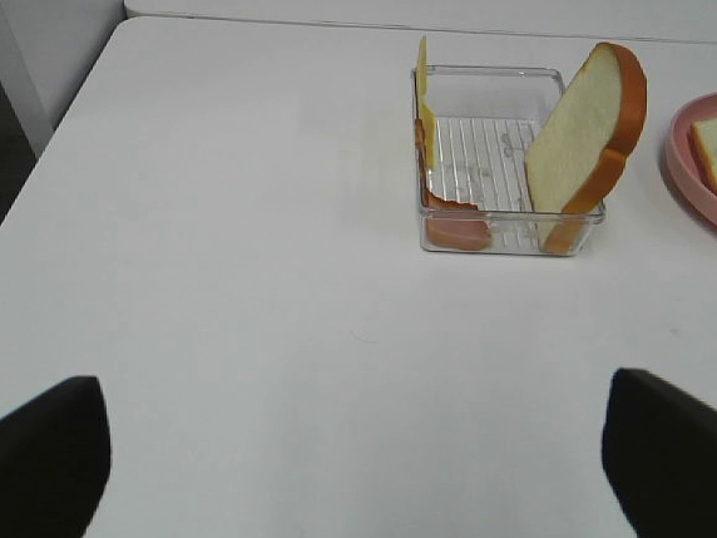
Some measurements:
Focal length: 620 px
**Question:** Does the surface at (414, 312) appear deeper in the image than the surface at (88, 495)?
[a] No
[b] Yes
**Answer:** b

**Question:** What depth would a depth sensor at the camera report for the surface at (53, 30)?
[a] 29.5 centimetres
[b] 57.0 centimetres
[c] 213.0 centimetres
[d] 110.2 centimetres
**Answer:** b

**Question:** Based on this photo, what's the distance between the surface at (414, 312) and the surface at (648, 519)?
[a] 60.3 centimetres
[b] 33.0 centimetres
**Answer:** b

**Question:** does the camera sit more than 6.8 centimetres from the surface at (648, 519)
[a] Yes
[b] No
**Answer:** a

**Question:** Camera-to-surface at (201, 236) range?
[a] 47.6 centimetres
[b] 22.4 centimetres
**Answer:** a

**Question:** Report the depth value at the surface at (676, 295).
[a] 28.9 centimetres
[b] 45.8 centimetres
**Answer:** b

